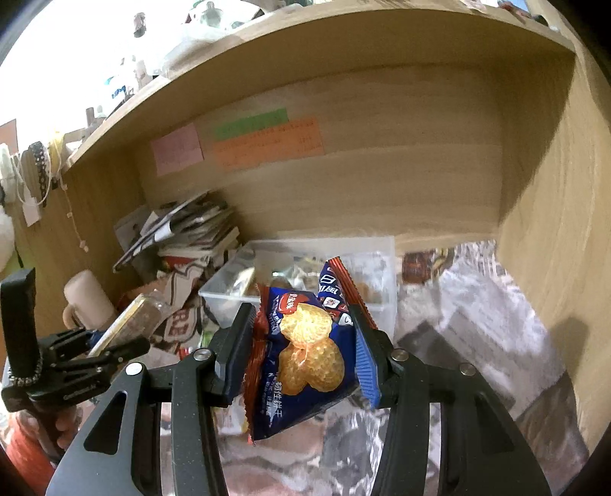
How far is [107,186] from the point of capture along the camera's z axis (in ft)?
1.29

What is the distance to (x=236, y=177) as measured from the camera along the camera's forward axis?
425 millimetres

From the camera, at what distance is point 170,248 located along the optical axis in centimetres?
43.7

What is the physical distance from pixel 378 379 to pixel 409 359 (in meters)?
0.01

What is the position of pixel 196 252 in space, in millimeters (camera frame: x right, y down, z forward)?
(-190, -1, 407)

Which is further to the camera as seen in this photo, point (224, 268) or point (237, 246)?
point (237, 246)

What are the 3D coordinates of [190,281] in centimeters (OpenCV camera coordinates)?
(-19.3, 5.0, 38.3)

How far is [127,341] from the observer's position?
0.549ft

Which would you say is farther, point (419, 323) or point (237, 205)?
point (237, 205)

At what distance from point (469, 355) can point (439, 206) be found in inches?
9.81

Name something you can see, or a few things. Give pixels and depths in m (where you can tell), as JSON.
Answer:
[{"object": "pack", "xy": [129, 320], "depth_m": 0.177}, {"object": "cream mug", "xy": [86, 301]}, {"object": "wooden shelf cubby", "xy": [382, 171], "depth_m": 0.350}]

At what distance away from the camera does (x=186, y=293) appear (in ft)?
1.25

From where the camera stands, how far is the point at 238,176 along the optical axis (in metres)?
0.42

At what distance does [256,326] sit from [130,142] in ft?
1.55

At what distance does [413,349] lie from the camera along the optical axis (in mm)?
240

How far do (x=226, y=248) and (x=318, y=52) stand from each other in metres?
0.36

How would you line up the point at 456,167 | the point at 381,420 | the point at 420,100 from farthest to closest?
the point at 456,167 → the point at 420,100 → the point at 381,420

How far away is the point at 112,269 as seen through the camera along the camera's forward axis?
0.40 metres
